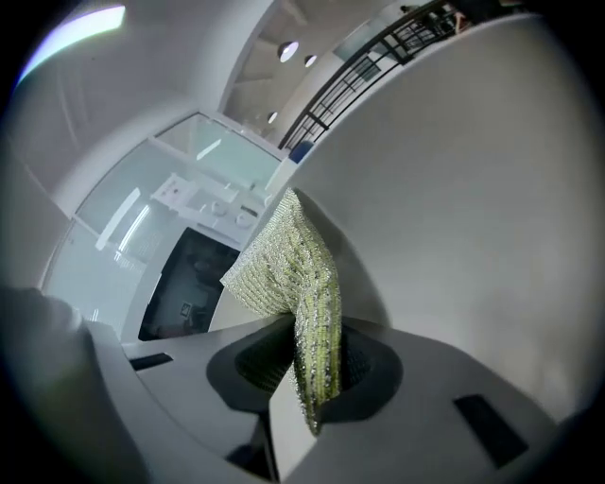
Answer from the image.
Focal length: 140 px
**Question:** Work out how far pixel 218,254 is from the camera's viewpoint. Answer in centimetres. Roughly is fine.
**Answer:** Maybe 31 centimetres.

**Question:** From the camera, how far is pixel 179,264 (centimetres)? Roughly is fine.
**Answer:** Estimated at 25 centimetres.

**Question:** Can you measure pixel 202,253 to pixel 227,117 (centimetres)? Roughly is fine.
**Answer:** About 253 centimetres, straight-line.

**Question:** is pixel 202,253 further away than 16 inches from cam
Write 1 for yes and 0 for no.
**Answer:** 0

